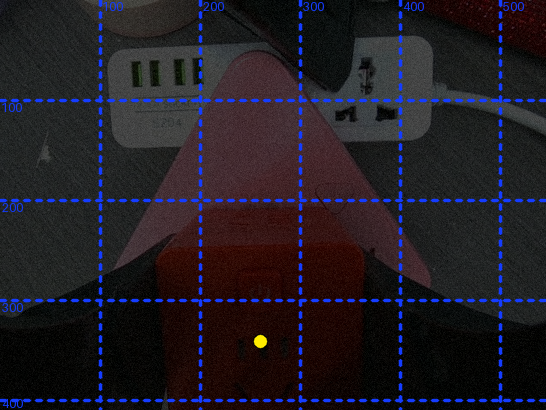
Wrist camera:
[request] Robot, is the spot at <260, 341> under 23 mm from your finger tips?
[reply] No.
